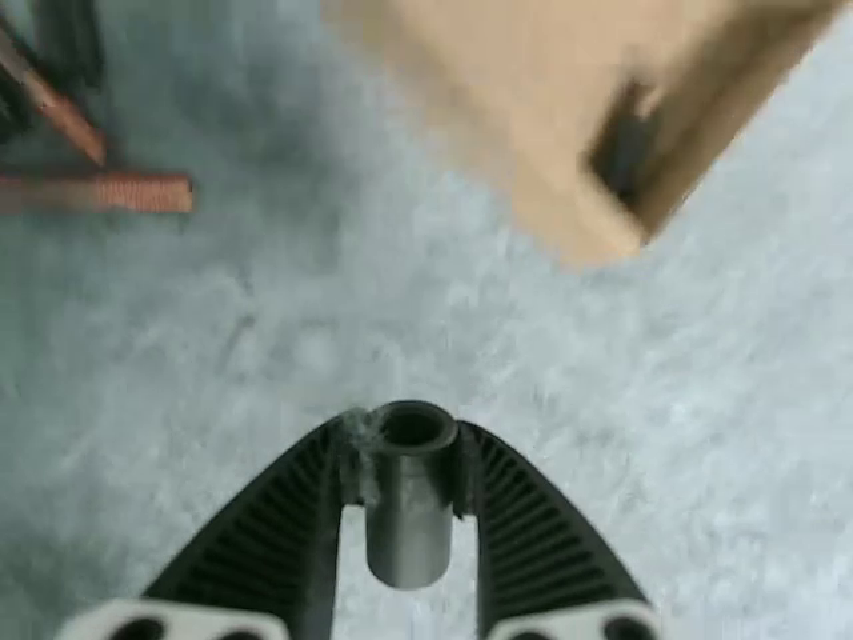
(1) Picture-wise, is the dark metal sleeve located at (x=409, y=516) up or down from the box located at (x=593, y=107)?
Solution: Down.
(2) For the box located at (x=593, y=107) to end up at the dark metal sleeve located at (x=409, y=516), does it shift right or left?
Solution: Left.
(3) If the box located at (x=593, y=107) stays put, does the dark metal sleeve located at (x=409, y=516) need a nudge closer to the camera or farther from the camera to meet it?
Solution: Farther.
